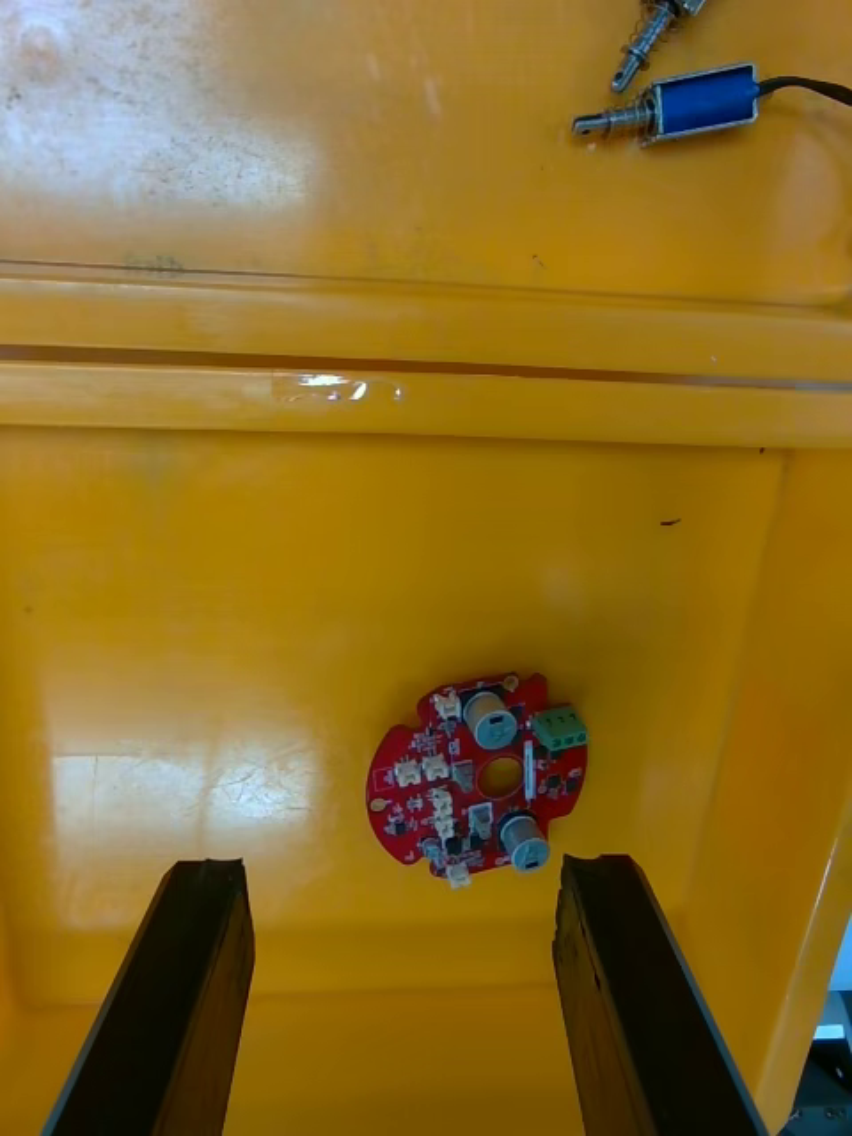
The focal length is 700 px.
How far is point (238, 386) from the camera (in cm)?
17.8
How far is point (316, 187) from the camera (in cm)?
20.8
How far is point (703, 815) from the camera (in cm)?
30.0
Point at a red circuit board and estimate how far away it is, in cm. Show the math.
Location: (412, 790)
Edges: (381, 844), (533, 730)
Size in pixels = √((533 - 381)² + (844 - 730)²) = 190 px
Physical size ≈ 7.4 cm
Depth = focal length · physical size / size in pixels = 700 · 7.4 / 190 = 27.3 cm
